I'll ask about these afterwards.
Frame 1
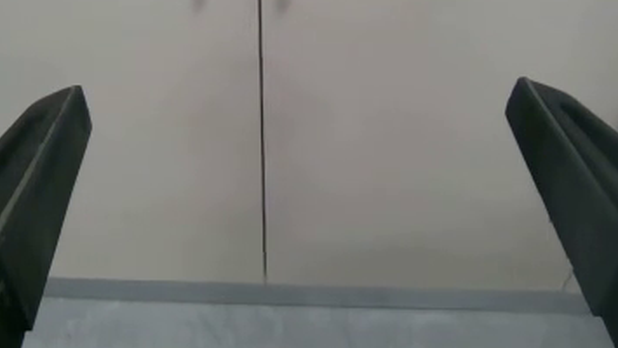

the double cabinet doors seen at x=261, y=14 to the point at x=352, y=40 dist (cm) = 9.7
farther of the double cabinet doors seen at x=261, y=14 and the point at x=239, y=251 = point at x=239, y=251
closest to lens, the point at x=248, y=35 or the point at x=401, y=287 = point at x=248, y=35
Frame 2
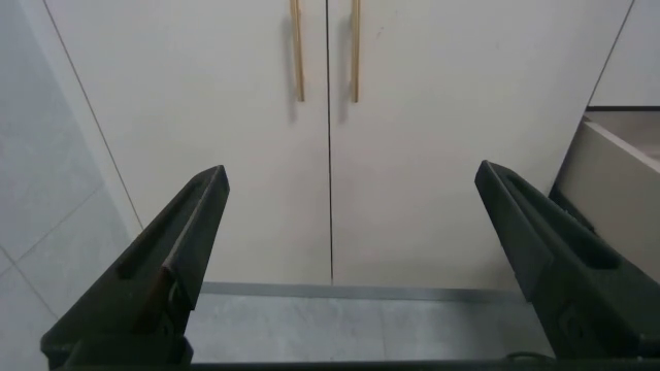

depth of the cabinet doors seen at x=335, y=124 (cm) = 56.8
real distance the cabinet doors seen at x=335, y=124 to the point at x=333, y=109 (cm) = 2.6
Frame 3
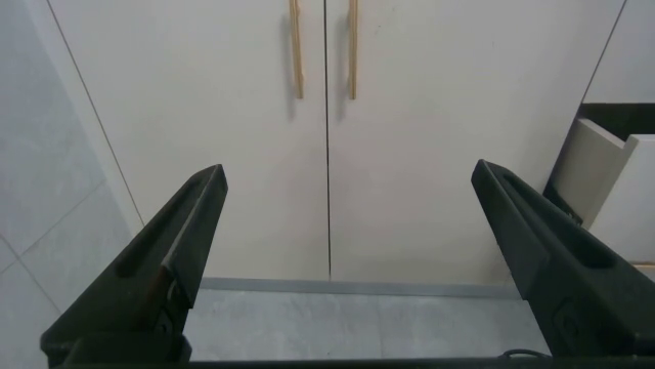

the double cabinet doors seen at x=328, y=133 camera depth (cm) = 58.8
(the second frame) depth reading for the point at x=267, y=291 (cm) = 87.8
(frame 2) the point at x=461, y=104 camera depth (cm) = 54.0
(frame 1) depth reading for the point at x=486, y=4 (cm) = 56.2
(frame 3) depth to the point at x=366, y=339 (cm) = 79.2
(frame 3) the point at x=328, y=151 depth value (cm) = 60.8
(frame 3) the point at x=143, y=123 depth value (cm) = 59.3
